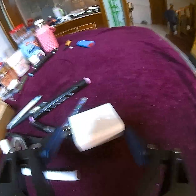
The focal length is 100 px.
Between the purple counter at (149, 78) and the pale block at (96, 125), how far is it? Round it. Use a full sentence. Answer: The distance of the pale block at (96, 125) from the purple counter at (149, 78) is about 14 centimetres.
I want to know how far the pale block at (96, 125) is from the camera. Round it. Use a full sentence. Answer: In this image, the depth of the pale block at (96, 125) is roughly 11 centimetres.
How wide is the pale block at (96, 125), so I know how far to open the claw? Round it. Use a full sentence. Answer: A grasp on the pale block at (96, 125) requires a jaw opening of about 6 centimetres.
